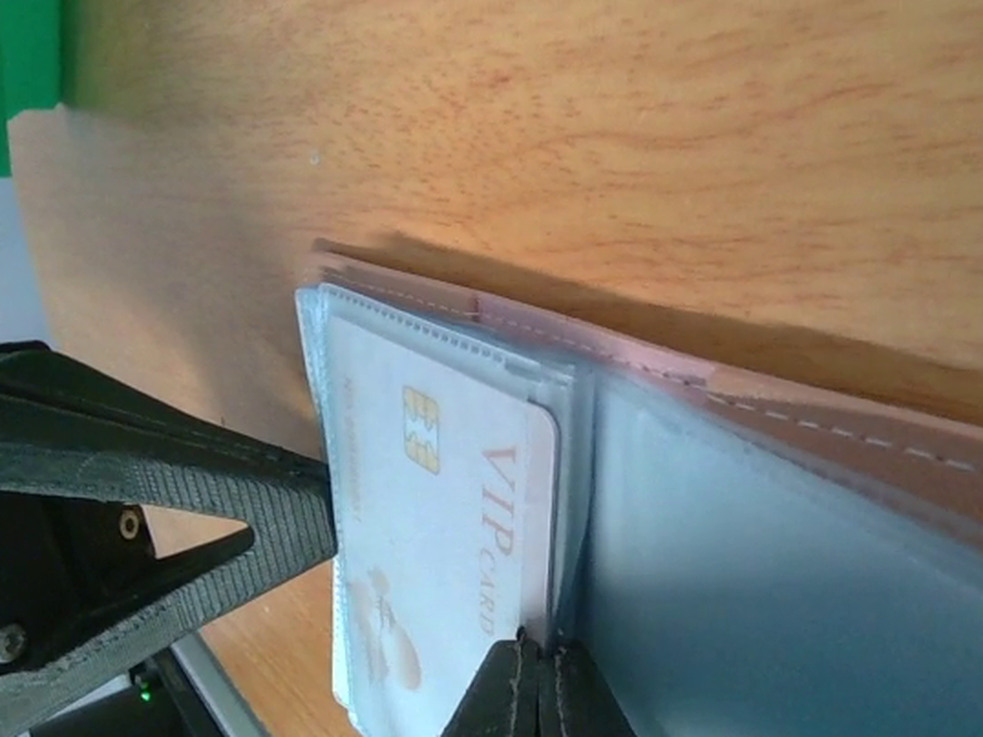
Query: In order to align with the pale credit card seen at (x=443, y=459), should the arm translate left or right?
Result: left
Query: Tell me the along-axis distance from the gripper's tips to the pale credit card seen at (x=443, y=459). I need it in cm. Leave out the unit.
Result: 1.6
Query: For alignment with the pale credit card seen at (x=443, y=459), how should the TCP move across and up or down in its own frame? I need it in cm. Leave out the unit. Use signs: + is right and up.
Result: (-1.3, 2.4)
